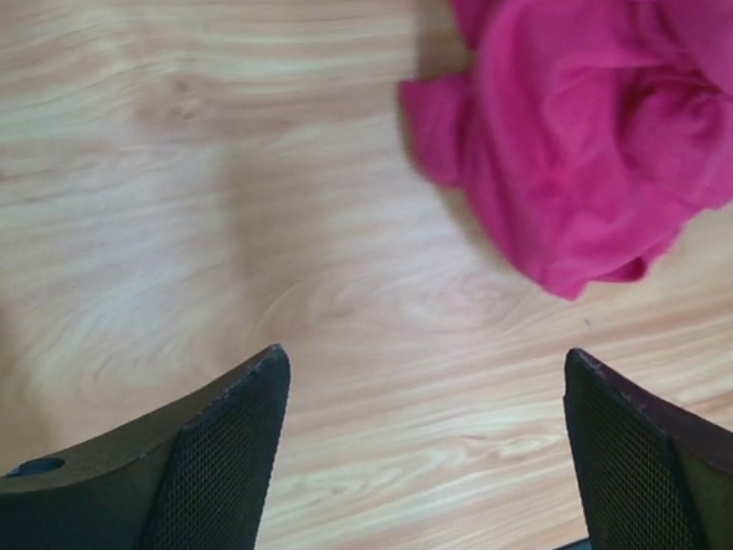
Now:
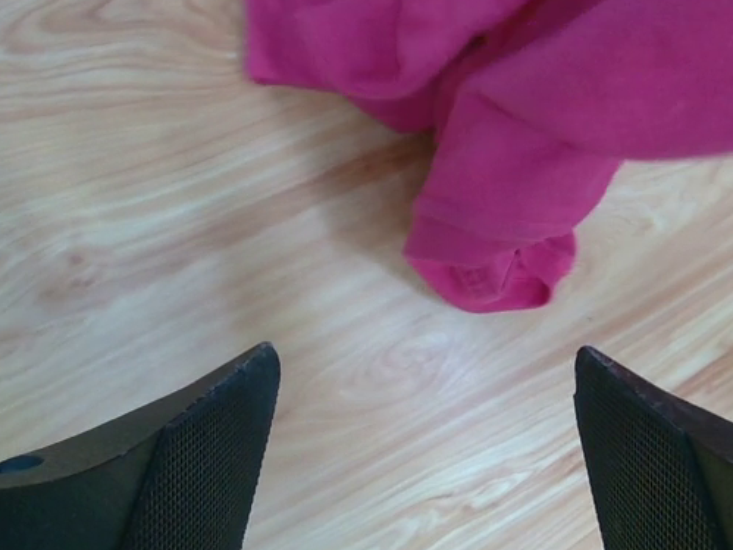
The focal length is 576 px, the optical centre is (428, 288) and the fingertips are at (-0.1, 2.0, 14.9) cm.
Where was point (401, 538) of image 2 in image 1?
[424, 467]
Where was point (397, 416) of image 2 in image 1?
[455, 346]
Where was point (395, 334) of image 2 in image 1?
[478, 263]
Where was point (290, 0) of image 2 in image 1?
out of view
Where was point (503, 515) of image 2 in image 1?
[526, 470]
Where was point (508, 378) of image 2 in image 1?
[571, 340]
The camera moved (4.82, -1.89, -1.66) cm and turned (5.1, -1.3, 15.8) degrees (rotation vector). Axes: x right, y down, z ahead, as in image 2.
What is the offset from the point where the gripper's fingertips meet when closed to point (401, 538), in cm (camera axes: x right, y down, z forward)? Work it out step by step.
Same point in image 1: (424, 467)
Lens distortion: small
Corrected for the turn = (424, 467) rotated by (-5.1, 1.3, -15.8) degrees = (495, 517)
Shift in x = 495 - 401 = 94 px
Pixels from centre = 495 - 428 = 67 px
Depth = (focal length × move right - pixels from centre × move ahead) / shift = (576 × 4.82 - 67 × (-1.66)) / 94 = (2776.32 - (-111.22)) / 94 = 2887.54 / 94 = 30.7 cm
Right of the camera ≈ -1.4 cm
Down from the camera ≈ 13.5 cm
Offset = (right, down, depth) - fingertips = (-1.4, 13.5, 30.7) - (-0.1, 2.0, 14.9) = (-1.3, 11.5, 15.8) cm
Between the fingers? no
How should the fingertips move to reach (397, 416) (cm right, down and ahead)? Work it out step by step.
Same point in image 1: (455, 346)
Lens distortion: small
Corrected for the turn = (455, 346) rotated by (-5.1, 1.3, -15.8) degrees = (490, 386)
Shift in x = 490 - 397 = 93 px
Pixels from centre = 490 - 428 = 62 px
Depth = (focal length × move right - pixels from centre × move ahead) / shift = (576 × 4.82 - 62 × (-1.66)) / 93 = (2776.32 - (-102.92)) / 93 = 2879.24 / 93 = 31.0 cm
Right of the camera = (x - centre x) × depth / focal length = (397 - 428) × 31.0 / 576 = -1.7 cm
Down from the camera = (y - centre y) × depth / focal length = (416 - 288) × 31.0 / 576 = 6.9 cm
Offset = (right, down, depth) - fingertips = (-1.7, 6.9, 31.0) - (-0.1, 2.0, 14.9) = (-1.6, 4.9, 16.1) cm
Between the fingers? no
